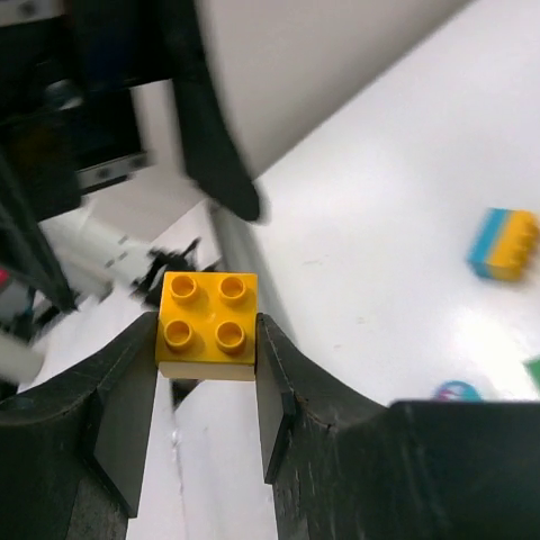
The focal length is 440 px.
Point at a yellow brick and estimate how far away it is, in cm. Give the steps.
Location: (518, 241)
Edges: (498, 278), (531, 212)
Apparent size = √((531 - 498)² + (278 - 212)²) = 74 px
True size ≈ 6.9 cm
Distance from the camera = focal length · true size / apparent size = 440 · 6.9 / 74 = 41.0 cm
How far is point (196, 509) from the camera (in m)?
0.529
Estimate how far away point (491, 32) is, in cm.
62.5
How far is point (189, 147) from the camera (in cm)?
22.2
